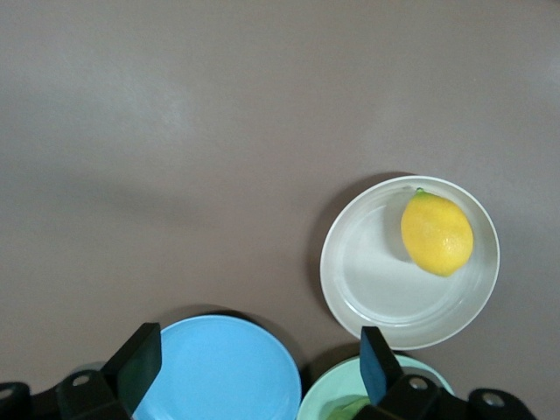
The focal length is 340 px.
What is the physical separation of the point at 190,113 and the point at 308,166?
0.453ft

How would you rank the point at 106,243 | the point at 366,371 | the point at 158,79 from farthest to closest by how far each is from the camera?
the point at 106,243
the point at 158,79
the point at 366,371

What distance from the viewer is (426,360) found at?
40.9cm

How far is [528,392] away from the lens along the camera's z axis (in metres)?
0.421

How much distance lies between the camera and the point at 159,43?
34.7 cm

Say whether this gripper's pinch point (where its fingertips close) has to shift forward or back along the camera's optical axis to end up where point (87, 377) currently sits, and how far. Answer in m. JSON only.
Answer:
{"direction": "back", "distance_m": 0.060}

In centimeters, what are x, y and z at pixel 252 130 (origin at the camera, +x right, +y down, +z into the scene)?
(-3.2, -8.9, 36.4)

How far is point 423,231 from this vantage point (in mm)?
327

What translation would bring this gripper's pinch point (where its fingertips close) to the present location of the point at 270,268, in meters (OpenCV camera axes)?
(-0.003, 0.000, 0.225)

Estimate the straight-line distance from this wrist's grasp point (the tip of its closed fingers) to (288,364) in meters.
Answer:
0.247

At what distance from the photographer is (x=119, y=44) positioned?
346 mm

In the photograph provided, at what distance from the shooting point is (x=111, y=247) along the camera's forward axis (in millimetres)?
381

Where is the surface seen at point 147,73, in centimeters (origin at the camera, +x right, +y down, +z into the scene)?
(-14.1, -14.7, 35.1)

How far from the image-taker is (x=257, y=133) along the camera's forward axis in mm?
364

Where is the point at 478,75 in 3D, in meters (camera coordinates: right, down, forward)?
(0.208, -0.147, 0.357)

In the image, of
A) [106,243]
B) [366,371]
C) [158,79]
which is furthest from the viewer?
[106,243]

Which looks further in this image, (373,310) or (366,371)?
(373,310)

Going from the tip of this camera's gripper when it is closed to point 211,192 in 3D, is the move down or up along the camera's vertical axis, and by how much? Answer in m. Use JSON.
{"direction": "up", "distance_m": 0.085}

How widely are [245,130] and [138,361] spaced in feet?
0.911

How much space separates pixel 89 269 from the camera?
1.264ft

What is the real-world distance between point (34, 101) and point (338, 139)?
1.061 ft

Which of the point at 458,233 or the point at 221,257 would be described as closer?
the point at 458,233

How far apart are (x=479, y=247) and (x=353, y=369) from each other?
0.200 m

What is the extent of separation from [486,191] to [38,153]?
0.495 meters

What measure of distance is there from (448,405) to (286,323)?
311 millimetres

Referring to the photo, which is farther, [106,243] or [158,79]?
[106,243]

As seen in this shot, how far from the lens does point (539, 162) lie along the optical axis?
374 millimetres
